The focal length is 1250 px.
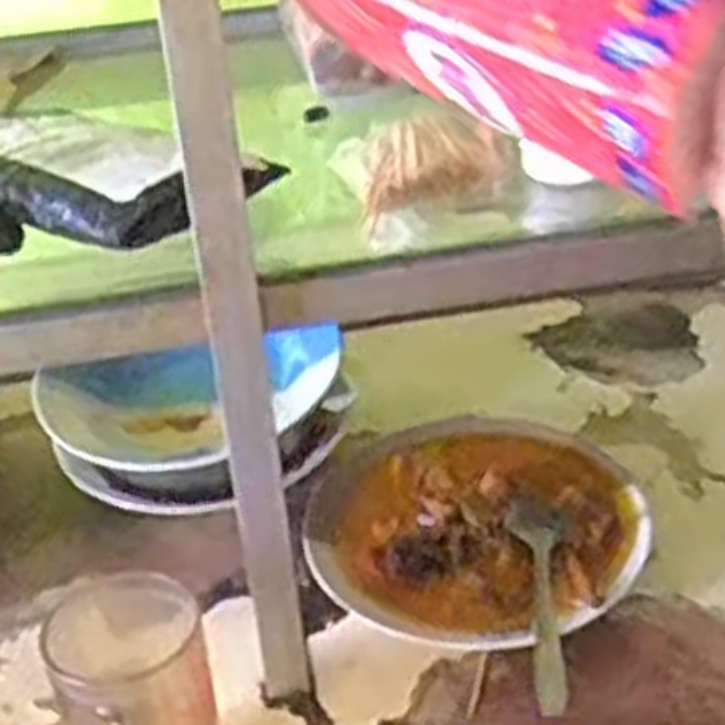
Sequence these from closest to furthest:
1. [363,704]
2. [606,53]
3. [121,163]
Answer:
1. [606,53]
2. [121,163]
3. [363,704]

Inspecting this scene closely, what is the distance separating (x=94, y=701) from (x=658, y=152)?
0.334 meters

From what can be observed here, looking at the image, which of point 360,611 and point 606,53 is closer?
point 606,53

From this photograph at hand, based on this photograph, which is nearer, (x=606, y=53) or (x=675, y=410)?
(x=606, y=53)

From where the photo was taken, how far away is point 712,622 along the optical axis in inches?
27.84

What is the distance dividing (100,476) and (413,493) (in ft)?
0.659

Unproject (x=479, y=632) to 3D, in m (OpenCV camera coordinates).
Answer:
(0.065, 0.150, 0.691)

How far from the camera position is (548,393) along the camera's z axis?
0.913 m

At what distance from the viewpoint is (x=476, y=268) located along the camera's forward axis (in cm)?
58.0

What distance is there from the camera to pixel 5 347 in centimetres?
56.5

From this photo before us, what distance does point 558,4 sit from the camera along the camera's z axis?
432mm

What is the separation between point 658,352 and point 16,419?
0.481 metres

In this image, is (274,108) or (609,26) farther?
(274,108)

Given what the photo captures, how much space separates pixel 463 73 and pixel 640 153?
76 millimetres

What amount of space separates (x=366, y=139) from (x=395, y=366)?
294mm

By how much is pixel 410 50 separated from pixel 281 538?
28.0cm

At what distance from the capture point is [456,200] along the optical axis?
0.636 m

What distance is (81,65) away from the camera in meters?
0.858

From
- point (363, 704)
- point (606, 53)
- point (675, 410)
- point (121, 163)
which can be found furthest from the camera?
point (675, 410)

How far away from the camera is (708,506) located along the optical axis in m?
0.796

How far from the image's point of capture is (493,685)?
676mm

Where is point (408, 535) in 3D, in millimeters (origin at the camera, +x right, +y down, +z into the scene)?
(27, 102, 733)

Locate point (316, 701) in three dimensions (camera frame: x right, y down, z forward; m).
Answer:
(-0.025, 0.186, 0.685)
